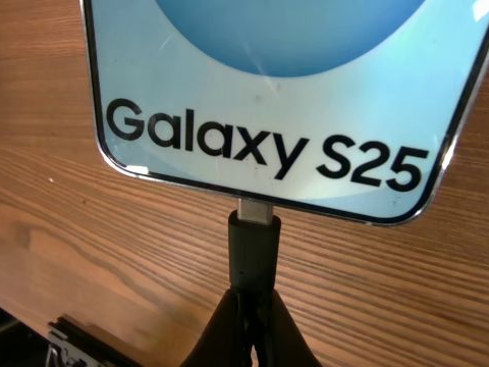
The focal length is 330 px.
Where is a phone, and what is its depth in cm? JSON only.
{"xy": [283, 102], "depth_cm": 6.0}
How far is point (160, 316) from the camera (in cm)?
35.4
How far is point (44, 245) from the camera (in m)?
0.445
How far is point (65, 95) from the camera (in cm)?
37.3
